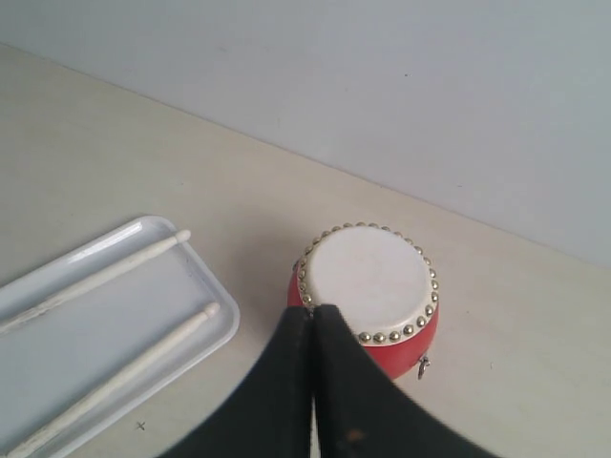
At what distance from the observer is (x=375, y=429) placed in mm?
66

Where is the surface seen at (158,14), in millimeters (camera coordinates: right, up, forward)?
(-191, 260, 628)

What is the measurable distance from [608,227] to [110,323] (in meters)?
0.541

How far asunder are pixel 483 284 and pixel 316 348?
0.488 metres

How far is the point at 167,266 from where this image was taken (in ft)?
1.753

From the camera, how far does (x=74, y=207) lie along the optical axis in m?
0.592

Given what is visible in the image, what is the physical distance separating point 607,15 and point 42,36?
80.8cm

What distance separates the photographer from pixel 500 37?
17.17 inches

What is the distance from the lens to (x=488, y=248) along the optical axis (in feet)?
1.879

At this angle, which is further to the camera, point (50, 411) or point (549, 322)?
point (549, 322)

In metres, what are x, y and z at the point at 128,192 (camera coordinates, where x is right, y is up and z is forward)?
(-0.228, 0.024, 0.614)

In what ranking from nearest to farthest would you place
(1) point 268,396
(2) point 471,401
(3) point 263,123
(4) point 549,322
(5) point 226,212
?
(1) point 268,396, (2) point 471,401, (4) point 549,322, (5) point 226,212, (3) point 263,123

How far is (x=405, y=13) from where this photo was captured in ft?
1.521

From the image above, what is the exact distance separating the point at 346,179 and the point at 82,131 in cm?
39.0

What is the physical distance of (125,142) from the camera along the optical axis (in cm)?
67.8

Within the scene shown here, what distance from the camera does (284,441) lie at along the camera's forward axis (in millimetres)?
64

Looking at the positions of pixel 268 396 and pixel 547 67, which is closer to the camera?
pixel 268 396

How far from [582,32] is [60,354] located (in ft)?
1.829

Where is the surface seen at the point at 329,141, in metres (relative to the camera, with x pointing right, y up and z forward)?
(0.035, 0.093, 0.633)

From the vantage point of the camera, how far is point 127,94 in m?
0.755

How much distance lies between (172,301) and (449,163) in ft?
1.163

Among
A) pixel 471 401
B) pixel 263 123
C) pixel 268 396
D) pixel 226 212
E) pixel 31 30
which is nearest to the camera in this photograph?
pixel 268 396
